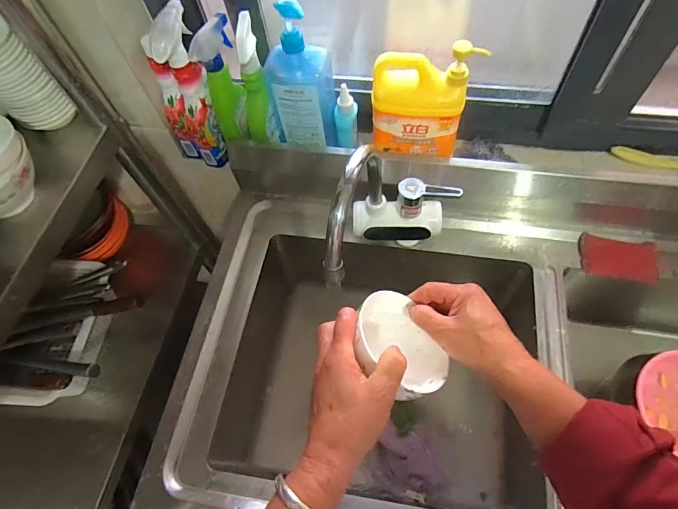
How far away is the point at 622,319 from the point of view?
0.900 meters

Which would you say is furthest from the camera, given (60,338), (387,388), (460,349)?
(60,338)

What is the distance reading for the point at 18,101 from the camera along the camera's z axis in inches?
24.59

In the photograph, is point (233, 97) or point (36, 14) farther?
point (233, 97)

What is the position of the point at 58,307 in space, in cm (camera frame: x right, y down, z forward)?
(-58.2, 11.0, 87.1)

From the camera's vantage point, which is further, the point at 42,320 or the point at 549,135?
the point at 42,320

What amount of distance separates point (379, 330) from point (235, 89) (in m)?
0.513

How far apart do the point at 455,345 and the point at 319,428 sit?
5.88 inches

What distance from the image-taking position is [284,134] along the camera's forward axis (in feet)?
2.556

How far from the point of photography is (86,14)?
0.590 metres

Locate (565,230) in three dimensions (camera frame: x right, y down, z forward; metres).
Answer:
(0.425, -0.044, 0.743)

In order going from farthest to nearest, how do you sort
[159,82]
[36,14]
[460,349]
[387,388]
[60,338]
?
[60,338] > [159,82] > [36,14] > [460,349] > [387,388]

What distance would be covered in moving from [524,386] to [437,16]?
62.6 cm

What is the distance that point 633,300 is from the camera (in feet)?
2.887

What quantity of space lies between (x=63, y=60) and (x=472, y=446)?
934 millimetres

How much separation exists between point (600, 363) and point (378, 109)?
0.709 meters

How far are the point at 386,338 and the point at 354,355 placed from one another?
8.0 centimetres

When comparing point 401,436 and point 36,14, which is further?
point 401,436

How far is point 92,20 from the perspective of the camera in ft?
1.953

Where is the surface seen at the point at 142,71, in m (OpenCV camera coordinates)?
(-0.320, -0.300, 0.680)

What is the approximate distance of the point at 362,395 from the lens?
13.46 inches

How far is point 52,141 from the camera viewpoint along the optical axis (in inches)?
27.35

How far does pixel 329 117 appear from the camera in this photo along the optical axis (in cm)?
72.2
